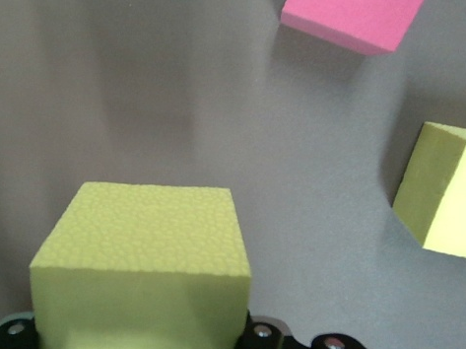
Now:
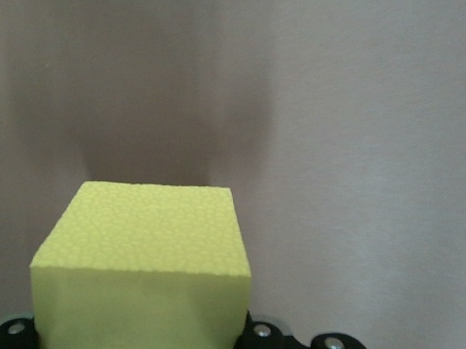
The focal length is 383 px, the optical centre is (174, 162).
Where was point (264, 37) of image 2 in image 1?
[111, 133]
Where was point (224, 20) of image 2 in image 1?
[85, 122]
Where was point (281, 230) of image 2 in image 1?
hidden
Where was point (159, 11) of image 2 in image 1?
[45, 117]
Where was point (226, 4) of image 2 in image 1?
[85, 113]
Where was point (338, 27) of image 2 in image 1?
[153, 126]
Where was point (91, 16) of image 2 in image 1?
[4, 120]
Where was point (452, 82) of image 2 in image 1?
[224, 159]
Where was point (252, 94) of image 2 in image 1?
[109, 168]
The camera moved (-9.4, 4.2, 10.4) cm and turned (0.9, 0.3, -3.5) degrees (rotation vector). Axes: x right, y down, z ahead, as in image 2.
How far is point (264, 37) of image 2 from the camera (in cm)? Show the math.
Same point in image 1: (111, 133)
Lens distortion: small
With the camera's turn undone = (111, 133) rotated by (-0.9, -0.3, 3.5) degrees = (111, 135)
Shift in x = 111 − 264 = -153 px
Pixels from centre = 111 − 174 = -63 px
Depth = (focal length × move right − pixels from centre × move ahead) / shift = (383 × (-9.4) − (-63) × 10.4) / (-153) = (-3600.2 − (-655.2)) / (-153) = -2945 / (-153) = 19.2 cm
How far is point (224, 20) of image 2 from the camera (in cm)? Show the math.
Same point in image 1: (85, 122)
Lens distortion: small
With the camera's turn undone = (85, 122) rotated by (-0.9, -0.3, 3.5) degrees = (85, 123)
Shift in x = 85 − 224 = -139 px
Pixels from centre = 85 − 174 = -89 px
Depth = (focal length × move right − pixels from centre × move ahead) / shift = (383 × (-9.4) − (-89) × 10.4) / (-139) = (-3600.2 − (-925.6)) / (-139) = -2674.6 / (-139) = 19.2 cm
